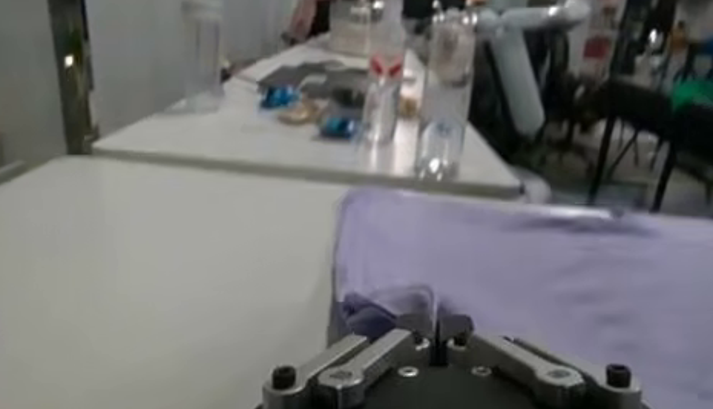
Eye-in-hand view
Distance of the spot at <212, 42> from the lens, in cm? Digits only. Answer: 90.8
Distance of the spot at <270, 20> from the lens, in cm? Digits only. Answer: 478.0
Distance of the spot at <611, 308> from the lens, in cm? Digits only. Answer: 40.6
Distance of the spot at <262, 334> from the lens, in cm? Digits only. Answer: 35.5
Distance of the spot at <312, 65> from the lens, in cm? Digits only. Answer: 168.2
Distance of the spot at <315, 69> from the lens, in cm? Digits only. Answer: 154.4
